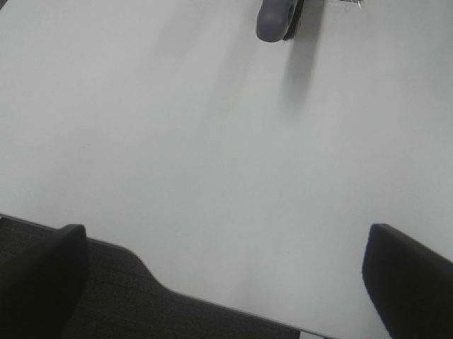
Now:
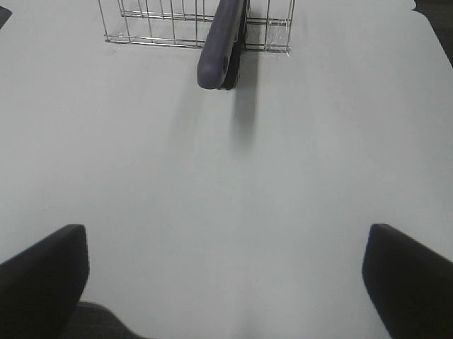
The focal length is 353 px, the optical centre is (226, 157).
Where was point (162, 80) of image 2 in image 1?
[214, 20]
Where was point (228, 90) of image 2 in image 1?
[285, 41]
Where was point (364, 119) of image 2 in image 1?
[434, 93]
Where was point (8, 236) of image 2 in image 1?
[47, 167]
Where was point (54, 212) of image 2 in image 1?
[92, 150]
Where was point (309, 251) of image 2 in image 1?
[347, 232]
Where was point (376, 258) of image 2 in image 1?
on the gripper
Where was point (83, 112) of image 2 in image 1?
[129, 46]
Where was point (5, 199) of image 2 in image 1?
[46, 129]
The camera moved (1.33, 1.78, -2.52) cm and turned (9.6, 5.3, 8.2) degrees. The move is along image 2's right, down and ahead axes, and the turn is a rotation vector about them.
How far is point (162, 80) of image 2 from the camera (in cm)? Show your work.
In image 1: (214, 20)
Lens distortion: small
Corrected for the turn = (214, 20) rotated by (-9.6, -5.3, -8.2) degrees = (168, 89)
Parallax in y = 89 − 80 = 9 px, too small to triangulate
Estimated depth ≈ 51.9 cm
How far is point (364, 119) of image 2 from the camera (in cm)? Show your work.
In image 1: (434, 93)
Lens distortion: small
Corrected for the turn = (434, 93) rotated by (-9.6, -5.3, -8.2) degrees = (382, 130)
Parallax in x = 382 − 364 = 18 px
Pixels from centre = 382 − 226 = 156 px
Depth = (focal length × move right − pixels from centre × move ahead) / parallax = (353 × 1.33 − 156 × (-2.52)) / 18 = (469.49 − (-393.12)) / 18 = 862.61 / 18 = 47.9 cm
